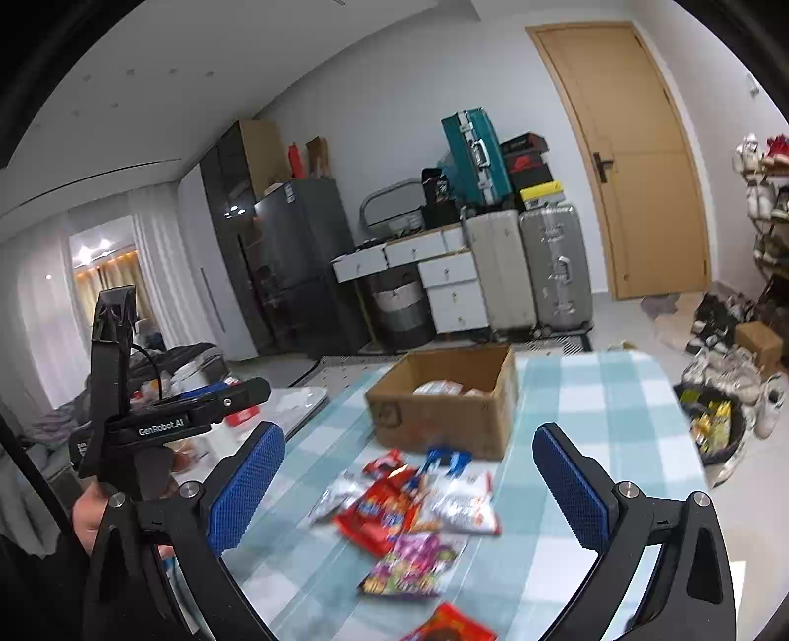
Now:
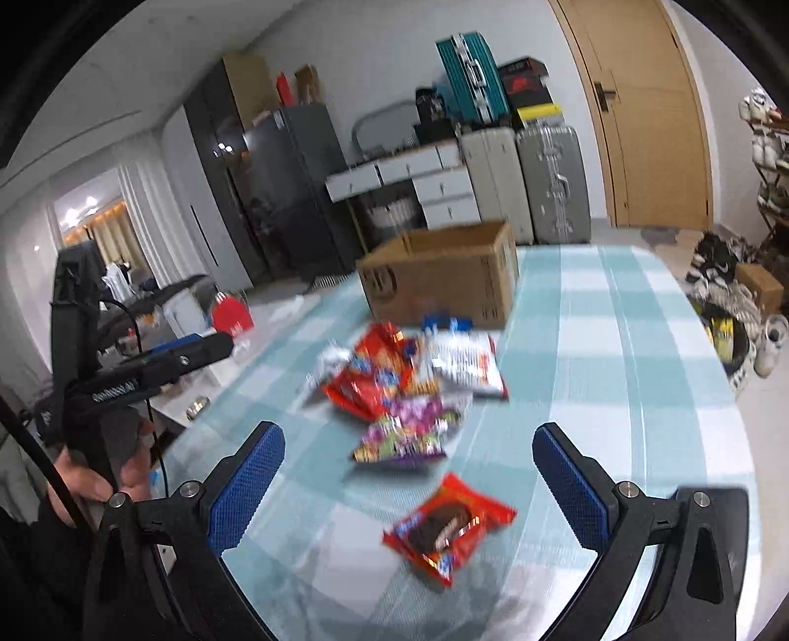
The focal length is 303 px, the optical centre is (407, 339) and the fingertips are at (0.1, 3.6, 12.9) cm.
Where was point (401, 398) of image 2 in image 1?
[405, 534]
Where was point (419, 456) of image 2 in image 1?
[419, 593]
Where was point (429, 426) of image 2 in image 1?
[429, 566]
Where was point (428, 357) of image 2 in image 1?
[429, 500]
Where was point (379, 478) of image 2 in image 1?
[385, 601]
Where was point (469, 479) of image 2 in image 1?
[461, 605]
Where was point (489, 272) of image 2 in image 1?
[489, 416]
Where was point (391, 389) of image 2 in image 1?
[396, 527]
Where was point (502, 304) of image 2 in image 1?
[500, 439]
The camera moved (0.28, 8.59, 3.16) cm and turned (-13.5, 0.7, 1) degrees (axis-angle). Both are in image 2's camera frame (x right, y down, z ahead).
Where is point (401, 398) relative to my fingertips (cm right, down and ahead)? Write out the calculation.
Match in image 1: (405, 534)
Lens distortion: too large to triangulate
Depth ≈ 29.2 cm
Right of the camera = (x - centre x) × depth / focal length = (401 - 407) × 29.2 / 303 = -0.6 cm
Down from the camera = (y - centre y) × depth / focal length = (398 - 339) × 29.2 / 303 = 5.7 cm
Offset = (right, down, depth) - fingertips = (-0.6, 5.7, 29.2) - (0.1, 3.6, 12.9) = (-0.7, 2.1, 16.3) cm
Would closing now pinch that exact spot? no
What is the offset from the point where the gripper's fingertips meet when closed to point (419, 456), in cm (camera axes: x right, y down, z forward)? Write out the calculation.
Match in image 1: (419, 593)
Lens distortion: too large to triangulate
Depth ≈ 22.4 cm
Right of the camera ≈ 1.0 cm
Down from the camera ≈ 9.1 cm
Offset = (right, down, depth) - fingertips = (1.0, 9.1, 22.4) - (0.1, 3.6, 12.9) = (0.9, 5.5, 9.5) cm
Would closing now pinch that exact spot? no
